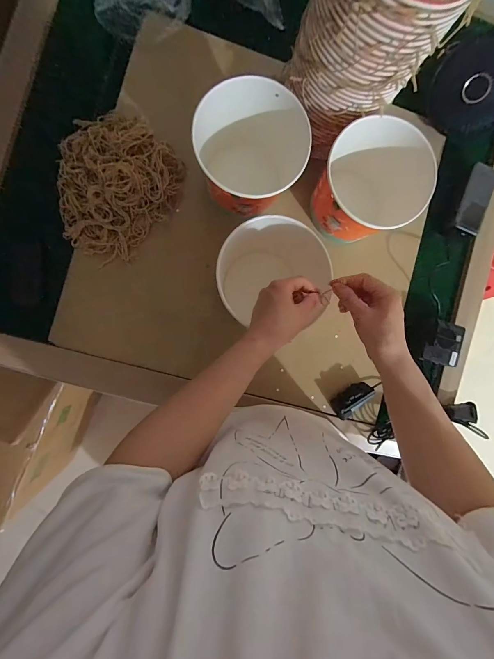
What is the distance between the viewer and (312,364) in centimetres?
83.5

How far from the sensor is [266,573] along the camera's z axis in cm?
18.4

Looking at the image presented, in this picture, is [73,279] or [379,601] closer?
[379,601]

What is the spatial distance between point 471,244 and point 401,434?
443 millimetres

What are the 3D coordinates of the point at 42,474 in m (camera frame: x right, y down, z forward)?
(-0.592, 0.421, 0.891)

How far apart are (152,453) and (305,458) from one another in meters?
0.159

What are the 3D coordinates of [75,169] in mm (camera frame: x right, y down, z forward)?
(-268, -250, 480)

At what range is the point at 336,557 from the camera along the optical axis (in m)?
0.207

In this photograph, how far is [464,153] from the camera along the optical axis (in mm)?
585

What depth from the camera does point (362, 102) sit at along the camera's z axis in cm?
42.6

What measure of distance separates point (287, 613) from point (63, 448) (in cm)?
103.4

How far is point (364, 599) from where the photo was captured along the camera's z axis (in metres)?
0.182

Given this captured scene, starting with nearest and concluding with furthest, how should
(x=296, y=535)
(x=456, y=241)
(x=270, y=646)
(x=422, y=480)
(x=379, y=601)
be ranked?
1. (x=270, y=646)
2. (x=379, y=601)
3. (x=296, y=535)
4. (x=422, y=480)
5. (x=456, y=241)

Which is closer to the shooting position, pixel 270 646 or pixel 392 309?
pixel 270 646

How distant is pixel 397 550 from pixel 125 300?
0.478 metres

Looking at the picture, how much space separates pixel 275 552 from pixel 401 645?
7.6cm

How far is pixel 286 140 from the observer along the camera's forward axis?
1.725ft

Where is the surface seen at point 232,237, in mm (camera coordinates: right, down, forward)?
(-20, -125, 419)

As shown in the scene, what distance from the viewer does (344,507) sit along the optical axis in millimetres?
249

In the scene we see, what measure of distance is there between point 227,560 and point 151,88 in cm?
66.4

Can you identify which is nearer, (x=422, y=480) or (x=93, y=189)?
(x=422, y=480)

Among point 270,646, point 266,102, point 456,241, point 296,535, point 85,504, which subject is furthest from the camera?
point 456,241

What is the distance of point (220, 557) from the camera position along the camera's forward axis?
19.2 centimetres
